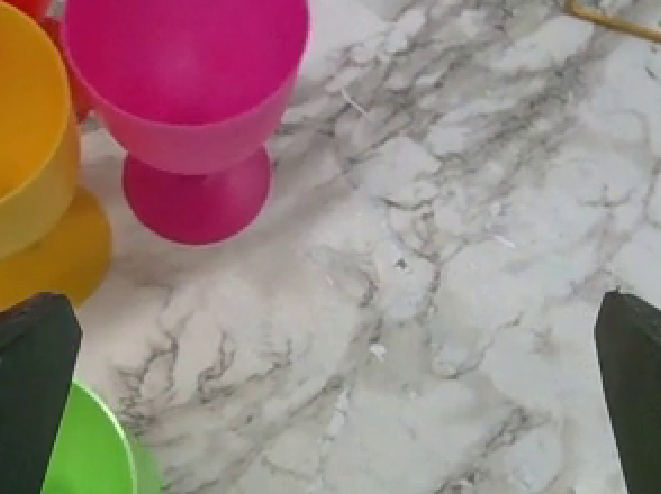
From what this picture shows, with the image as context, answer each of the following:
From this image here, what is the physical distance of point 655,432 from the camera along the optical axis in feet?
0.39

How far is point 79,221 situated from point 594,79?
0.30 m

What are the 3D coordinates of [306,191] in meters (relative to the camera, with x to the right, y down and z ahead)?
(-0.012, -0.029, 0.466)

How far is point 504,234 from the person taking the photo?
472mm

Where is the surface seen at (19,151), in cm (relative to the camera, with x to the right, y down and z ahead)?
(-12.6, -3.9, 36.3)

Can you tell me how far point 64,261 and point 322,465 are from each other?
0.16 meters

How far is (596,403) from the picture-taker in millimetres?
453

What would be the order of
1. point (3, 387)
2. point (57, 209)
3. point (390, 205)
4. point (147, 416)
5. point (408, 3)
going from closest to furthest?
point (3, 387) < point (57, 209) < point (147, 416) < point (390, 205) < point (408, 3)

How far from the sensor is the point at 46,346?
139 mm

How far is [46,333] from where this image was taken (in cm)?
13.9

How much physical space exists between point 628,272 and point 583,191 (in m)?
0.05

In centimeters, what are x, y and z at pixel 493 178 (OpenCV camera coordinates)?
(9.0, -3.8, 48.0)

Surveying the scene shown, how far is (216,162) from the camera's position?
0.34 meters

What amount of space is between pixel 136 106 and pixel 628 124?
0.937 ft

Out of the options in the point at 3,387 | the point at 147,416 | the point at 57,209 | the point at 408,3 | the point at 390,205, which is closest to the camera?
the point at 3,387

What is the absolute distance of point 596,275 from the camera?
472mm

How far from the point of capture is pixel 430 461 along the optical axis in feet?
1.43

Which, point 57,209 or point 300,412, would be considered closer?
point 57,209

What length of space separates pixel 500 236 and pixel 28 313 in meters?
0.36

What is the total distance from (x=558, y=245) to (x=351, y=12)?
0.576 ft

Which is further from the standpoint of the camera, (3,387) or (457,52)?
(457,52)

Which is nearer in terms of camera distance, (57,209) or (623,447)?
(623,447)

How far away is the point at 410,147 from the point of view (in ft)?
1.57
